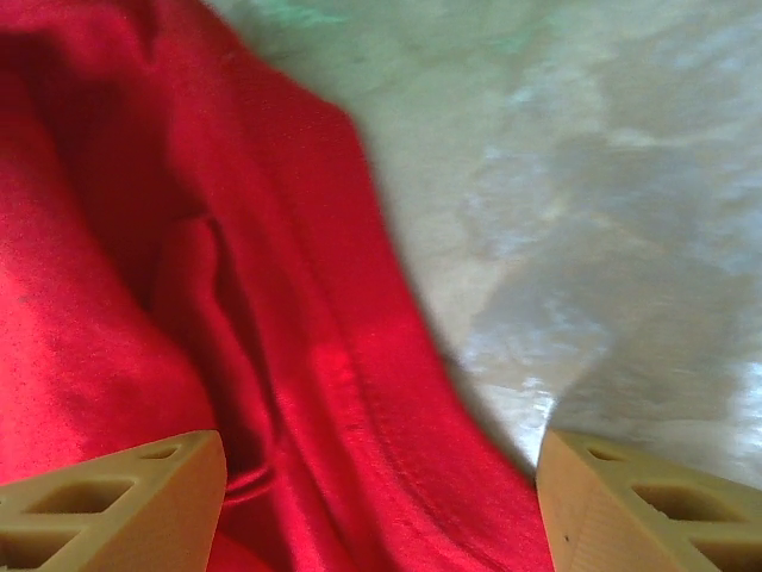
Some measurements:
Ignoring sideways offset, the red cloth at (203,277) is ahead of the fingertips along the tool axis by 0.030 m.
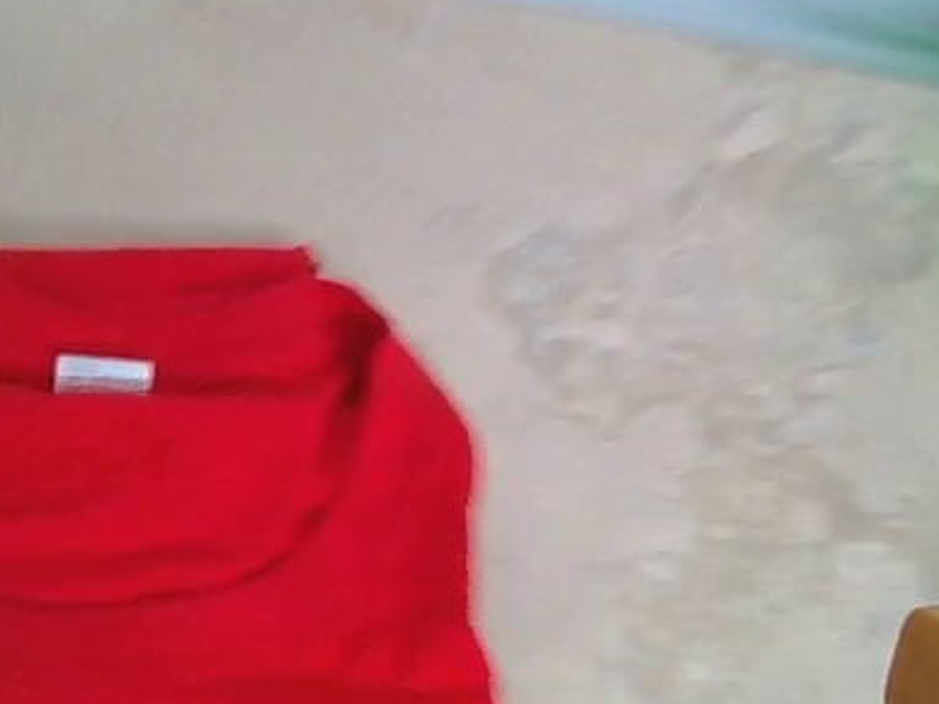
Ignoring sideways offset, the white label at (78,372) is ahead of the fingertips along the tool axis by 0.157 m.
